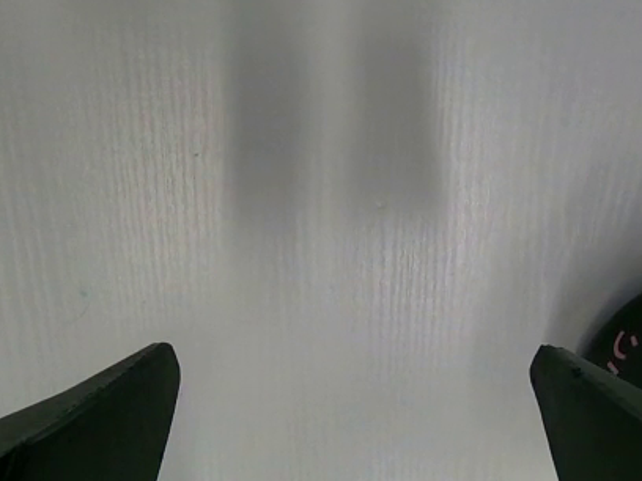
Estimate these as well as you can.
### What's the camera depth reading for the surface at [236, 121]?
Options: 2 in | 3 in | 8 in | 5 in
8 in

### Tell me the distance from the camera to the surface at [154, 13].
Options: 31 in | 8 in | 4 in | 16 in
8 in

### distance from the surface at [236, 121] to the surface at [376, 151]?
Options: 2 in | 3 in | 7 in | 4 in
2 in

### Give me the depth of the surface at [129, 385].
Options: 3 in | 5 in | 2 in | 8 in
5 in

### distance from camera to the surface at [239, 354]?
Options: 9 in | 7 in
9 in

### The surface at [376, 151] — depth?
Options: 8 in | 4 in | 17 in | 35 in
8 in

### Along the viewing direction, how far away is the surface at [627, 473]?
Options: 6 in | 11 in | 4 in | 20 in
4 in

